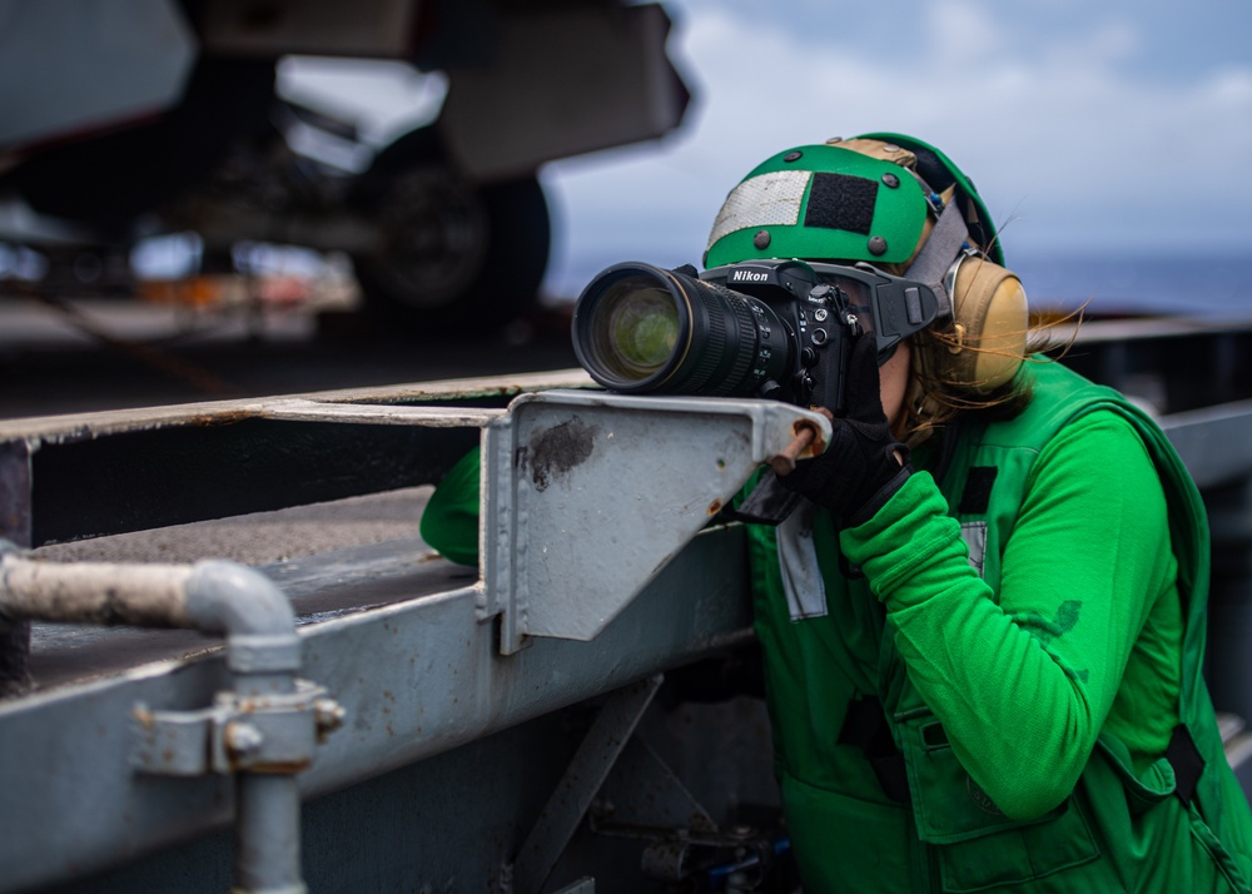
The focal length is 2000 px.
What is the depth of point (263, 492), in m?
1.466
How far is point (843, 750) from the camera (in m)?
1.547
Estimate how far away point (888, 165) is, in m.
1.506
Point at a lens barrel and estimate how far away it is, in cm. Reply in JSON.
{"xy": [675, 336], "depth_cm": 129.5}
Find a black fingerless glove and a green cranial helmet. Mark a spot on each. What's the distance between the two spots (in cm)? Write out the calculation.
Black fingerless glove: pixel (856, 451), depth ~ 132.4 cm
Green cranial helmet: pixel (845, 204), depth ~ 147.0 cm
Offset across the image ~ 18.2 cm
Depth offset = 147.0 - 132.4 = 14.6 cm
Total distance = sqrt(offset across the image**2 + depth offset**2) = sqrt(18.2**2 + 14.6**2) = 23.3 cm
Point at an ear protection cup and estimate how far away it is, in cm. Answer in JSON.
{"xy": [985, 323], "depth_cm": 147.0}
